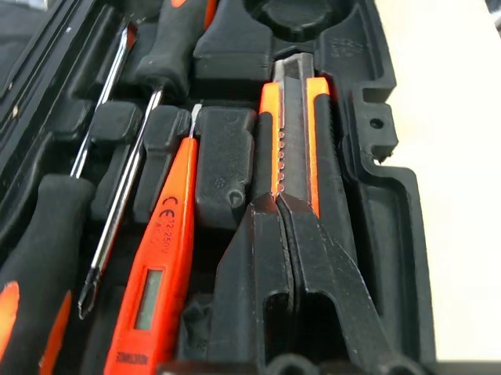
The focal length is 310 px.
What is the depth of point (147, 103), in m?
0.146
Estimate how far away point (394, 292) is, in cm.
8.9
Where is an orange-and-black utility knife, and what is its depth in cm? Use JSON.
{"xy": [293, 132], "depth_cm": 11.8}
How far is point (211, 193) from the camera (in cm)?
11.0
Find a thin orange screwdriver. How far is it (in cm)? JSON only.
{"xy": [160, 257], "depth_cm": 9.6}
